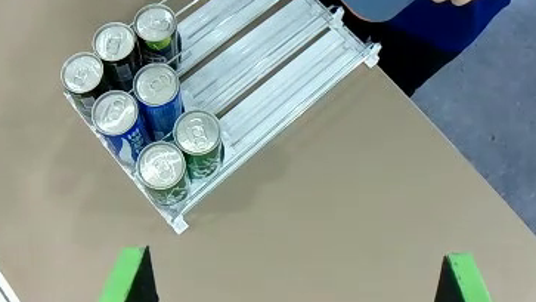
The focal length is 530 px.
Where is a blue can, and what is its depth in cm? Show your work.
Position in the image: (155, 83)
Endpoints: (141, 106), (179, 94)
Apparent size = √((179 - 141)² + (106 - 94)²) = 40 px
Physical size ≈ 4.4 cm
Distance from the camera = focal length · physical size / apparent size = 530 · 4.4 / 40 = 58.3 cm
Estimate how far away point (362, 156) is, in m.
0.721
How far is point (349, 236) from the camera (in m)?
0.681
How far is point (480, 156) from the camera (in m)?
1.751
